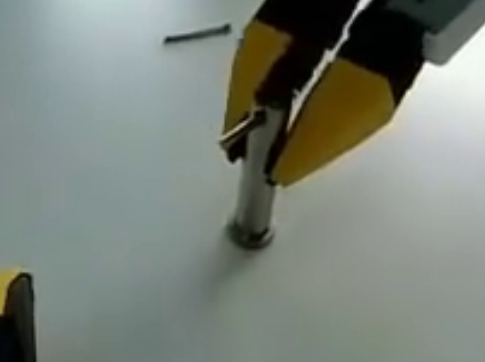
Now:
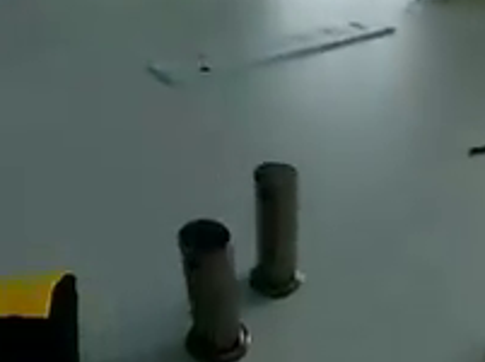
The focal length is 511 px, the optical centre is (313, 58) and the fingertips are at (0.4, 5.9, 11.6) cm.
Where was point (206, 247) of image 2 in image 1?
out of view
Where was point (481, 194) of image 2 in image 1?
[168, 82]
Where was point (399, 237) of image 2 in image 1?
[61, 131]
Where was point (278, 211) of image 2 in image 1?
out of view
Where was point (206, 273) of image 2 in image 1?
out of view
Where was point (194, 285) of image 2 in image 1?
out of view
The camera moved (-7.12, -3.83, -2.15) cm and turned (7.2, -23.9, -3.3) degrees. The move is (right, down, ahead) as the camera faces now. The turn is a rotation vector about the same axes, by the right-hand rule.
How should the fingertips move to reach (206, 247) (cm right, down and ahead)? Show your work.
Match in image 1: out of view, so can't triangulate
Depth by eye ≈ 16.5 cm
Right of the camera ≈ -3.7 cm
Down from the camera ≈ 6.5 cm
From the fingertips = (right, down, depth) − fingertips = (-3.7, 6.5, 16.5) − (0.4, 5.9, 11.6) = (-4.1, 0.6, 4.9) cm
Would closing now pinch that exact spot? no
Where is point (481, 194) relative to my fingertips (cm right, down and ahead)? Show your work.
Match in image 1: (168, 82)
Lens distortion: too large to triangulate
Depth by eye ≈ 30.6 cm
Right of the camera ≈ 10.7 cm
Down from the camera ≈ 8.7 cm
From the fingertips = (right, down, depth) − fingertips = (10.7, 8.7, 30.6) − (0.4, 5.9, 11.6) = (10.3, 2.8, 19.0) cm
Would closing now pinch that exact spot? no
